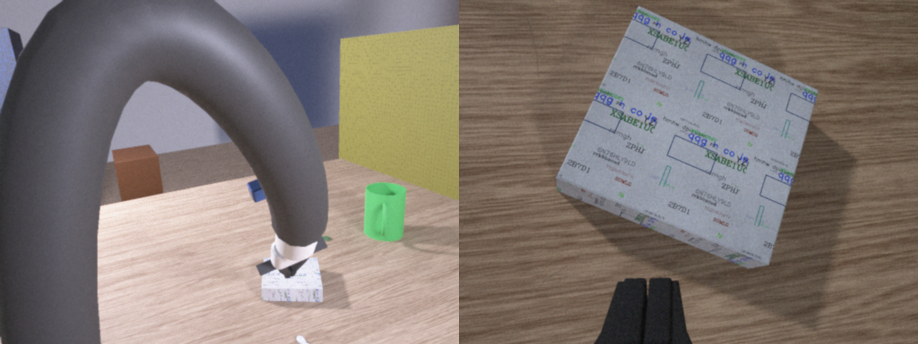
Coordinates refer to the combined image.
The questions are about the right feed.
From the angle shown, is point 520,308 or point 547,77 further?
point 547,77

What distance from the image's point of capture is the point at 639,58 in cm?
22.9

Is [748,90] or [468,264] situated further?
[748,90]

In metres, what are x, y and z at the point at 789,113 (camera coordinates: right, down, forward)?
(0.055, -0.032, 0.242)

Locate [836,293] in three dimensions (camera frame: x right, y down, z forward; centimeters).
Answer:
(8.3, 6.8, 25.2)

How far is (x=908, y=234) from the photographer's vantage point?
0.898 feet

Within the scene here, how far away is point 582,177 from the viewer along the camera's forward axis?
20.5 centimetres

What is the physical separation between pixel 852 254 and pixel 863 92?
0.352 feet

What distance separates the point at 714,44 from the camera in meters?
0.242

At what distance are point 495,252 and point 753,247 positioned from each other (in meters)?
0.125

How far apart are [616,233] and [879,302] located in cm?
15.5

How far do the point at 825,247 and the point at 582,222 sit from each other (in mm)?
138

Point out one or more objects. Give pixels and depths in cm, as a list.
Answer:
- box [691, 141]: 22.3 cm

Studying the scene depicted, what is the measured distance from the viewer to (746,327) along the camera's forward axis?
234mm

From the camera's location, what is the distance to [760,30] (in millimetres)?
287

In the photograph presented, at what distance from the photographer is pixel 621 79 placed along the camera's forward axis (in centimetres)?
22.3

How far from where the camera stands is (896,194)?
279 mm
